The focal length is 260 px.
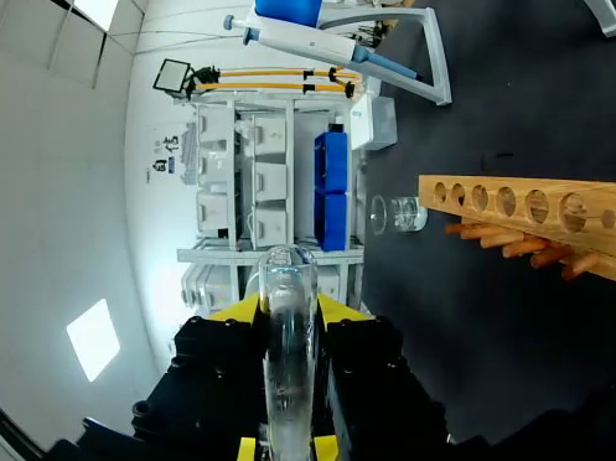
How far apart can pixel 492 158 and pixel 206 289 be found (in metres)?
2.028

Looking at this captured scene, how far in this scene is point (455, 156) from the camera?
0.315m

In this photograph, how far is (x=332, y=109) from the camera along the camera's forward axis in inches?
84.04

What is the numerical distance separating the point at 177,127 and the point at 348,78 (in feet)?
5.322

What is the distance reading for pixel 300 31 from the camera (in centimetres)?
21.2

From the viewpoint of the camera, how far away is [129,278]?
91.34 inches

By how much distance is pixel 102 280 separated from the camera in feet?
6.032

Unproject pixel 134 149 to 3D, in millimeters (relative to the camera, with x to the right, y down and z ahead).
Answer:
(-1746, -779, 2121)

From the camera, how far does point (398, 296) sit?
1.702 feet

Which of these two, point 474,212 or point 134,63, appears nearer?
point 474,212

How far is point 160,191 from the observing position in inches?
88.12

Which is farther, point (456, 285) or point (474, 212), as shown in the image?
point (456, 285)

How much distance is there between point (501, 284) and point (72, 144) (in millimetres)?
2420

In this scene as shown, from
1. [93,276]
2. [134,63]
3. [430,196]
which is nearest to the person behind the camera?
[430,196]

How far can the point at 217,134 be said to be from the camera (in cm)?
170.6

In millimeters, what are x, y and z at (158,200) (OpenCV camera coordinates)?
(-1466, -269, 2254)

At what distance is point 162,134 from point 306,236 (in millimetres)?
1712
